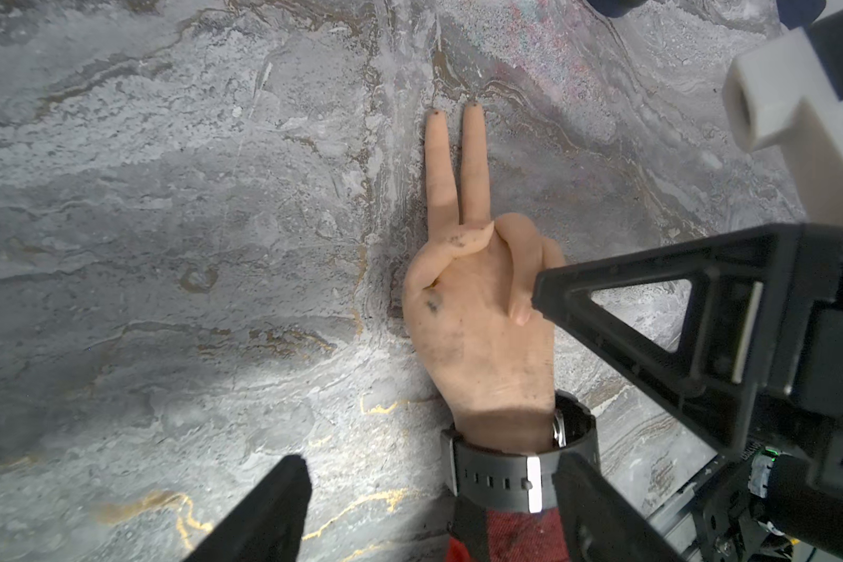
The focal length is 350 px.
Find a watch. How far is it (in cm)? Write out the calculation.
Location: (503, 481)
Edges: (447, 484), (596, 436)
Size in pixels = sqrt((596 - 447)^2 + (484 - 436)^2) = 157 px
Actual size ≈ 7.8 cm
Depth = focal length * actual size / size in pixels = 350 * 7.8 / 157 = 17.4 cm
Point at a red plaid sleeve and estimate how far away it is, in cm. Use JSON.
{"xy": [506, 560], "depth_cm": 16.5}
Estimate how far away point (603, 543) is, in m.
0.077
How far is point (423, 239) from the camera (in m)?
0.209
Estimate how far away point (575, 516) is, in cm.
9.1
